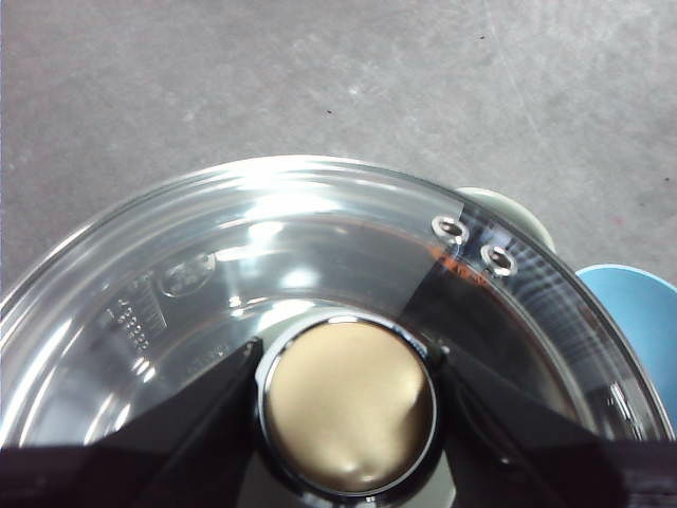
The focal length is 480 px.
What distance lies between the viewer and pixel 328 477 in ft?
0.307

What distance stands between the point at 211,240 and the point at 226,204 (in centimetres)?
1.5

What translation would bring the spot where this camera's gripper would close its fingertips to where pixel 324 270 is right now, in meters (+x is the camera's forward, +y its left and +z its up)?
(0.065, 0.009, 0.020)

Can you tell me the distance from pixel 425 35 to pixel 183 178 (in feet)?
1.420

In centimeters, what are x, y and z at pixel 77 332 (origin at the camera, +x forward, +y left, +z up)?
(17.0, 9.4, -2.7)

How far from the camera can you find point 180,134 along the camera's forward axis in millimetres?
403

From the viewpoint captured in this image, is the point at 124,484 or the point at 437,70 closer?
the point at 124,484

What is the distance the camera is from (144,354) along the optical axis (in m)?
0.183

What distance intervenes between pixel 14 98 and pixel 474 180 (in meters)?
0.398

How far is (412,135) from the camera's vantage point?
1.453ft

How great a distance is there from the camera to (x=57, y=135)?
1.267 feet

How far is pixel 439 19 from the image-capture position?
1.809 feet

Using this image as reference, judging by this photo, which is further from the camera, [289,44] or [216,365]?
[289,44]

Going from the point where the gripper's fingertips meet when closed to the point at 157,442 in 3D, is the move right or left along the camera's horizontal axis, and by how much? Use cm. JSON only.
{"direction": "left", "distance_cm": 3.0}

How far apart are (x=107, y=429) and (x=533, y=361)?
15.5 centimetres

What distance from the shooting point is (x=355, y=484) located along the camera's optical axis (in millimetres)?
94

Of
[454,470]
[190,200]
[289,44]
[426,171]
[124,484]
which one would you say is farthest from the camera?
[289,44]

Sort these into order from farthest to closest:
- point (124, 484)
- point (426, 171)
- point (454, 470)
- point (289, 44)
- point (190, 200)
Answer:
point (289, 44) > point (426, 171) > point (190, 200) > point (454, 470) > point (124, 484)

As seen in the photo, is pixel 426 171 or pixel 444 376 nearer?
pixel 444 376

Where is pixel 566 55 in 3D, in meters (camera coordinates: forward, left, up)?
(0.545, -0.248, 0.225)

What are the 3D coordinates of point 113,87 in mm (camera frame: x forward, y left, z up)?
(423, 204, 147)

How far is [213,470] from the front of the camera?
90mm

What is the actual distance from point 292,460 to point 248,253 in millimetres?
107

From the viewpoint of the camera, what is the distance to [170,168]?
0.383 m

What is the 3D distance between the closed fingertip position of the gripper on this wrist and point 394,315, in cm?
6.8

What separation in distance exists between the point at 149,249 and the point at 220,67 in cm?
33.1

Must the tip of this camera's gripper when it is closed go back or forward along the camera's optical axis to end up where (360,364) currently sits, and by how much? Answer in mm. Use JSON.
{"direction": "back", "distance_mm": 27}
